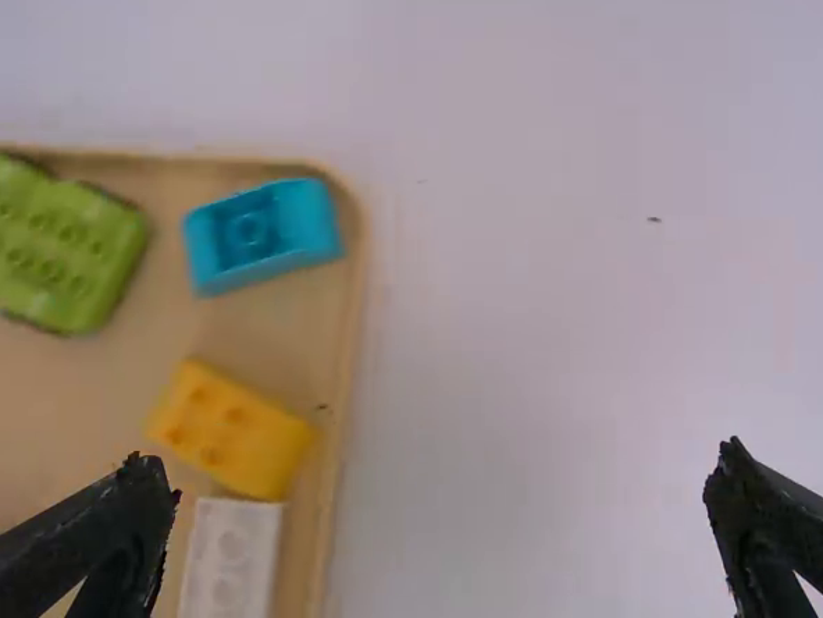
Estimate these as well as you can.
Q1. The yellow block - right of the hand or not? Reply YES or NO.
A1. NO.

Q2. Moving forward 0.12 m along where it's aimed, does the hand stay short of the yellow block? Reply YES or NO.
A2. NO.

